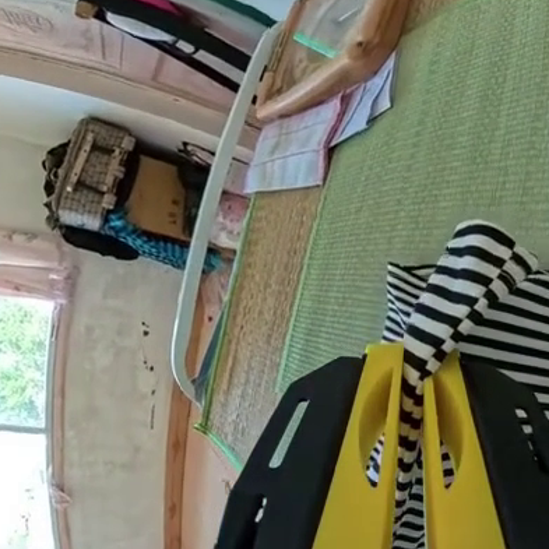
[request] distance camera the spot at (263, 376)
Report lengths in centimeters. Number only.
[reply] 80.0
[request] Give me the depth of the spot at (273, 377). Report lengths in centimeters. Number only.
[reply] 76.0
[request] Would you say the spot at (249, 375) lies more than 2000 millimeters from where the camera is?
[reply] No
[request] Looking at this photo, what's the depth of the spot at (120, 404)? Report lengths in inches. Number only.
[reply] 128.4
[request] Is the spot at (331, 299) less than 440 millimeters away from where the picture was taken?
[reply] No
